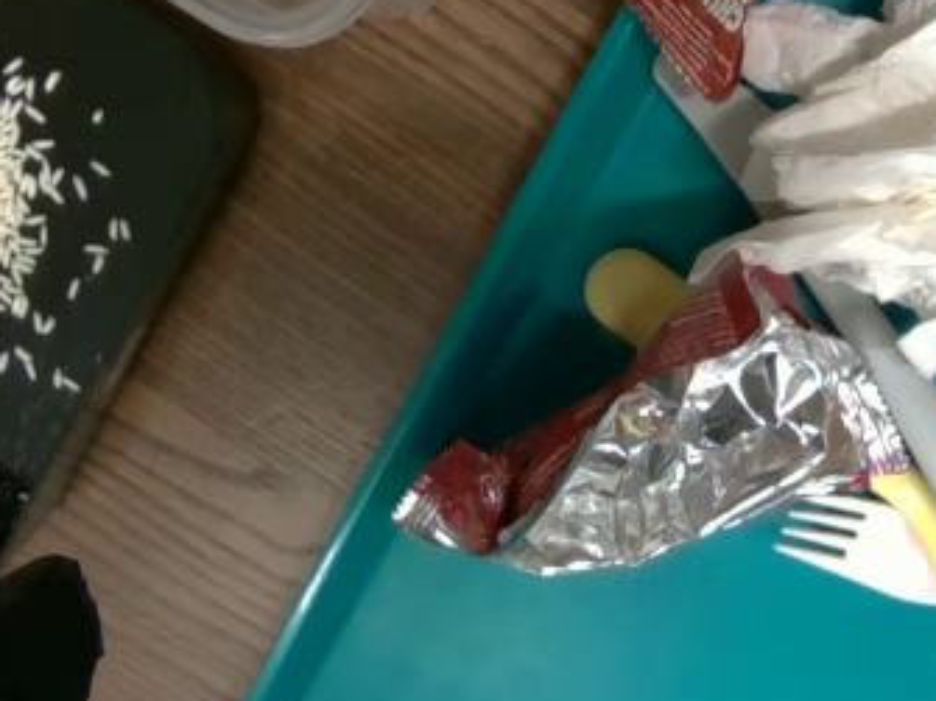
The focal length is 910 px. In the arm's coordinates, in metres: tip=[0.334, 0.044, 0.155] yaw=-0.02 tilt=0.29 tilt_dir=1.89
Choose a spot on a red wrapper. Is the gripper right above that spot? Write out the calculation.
Red wrapper: pixel (688, 4)
Where the gripper would land: (581, 304)
Error right in the image: about 0.023 m
Error up in the image: about 0.076 m
Image right, in the arm's axes = (cos(yaw), sin(yaw)) = (cos(-0.02), sin(-0.02)) = (1.000, -0.020)
Image up, in the arm's axes = (-sin(yaw), cos(yaw)) = (0.020, 1.000)
Move = error right * image right + error up * image up = 0.023 * (1.000, -0.020) + 0.076 * (0.020, 1.000) = (0.025, 0.076) m
Target = tip + move = (0.334, 0.044) + (0.025, 0.076) = (0.359, 0.120) m
Distance to move = sqrt(0.025^2 + 0.076^2) = 0.080 m
Lined up (within 0.02 m)? 0.080 >= 0.02, so no
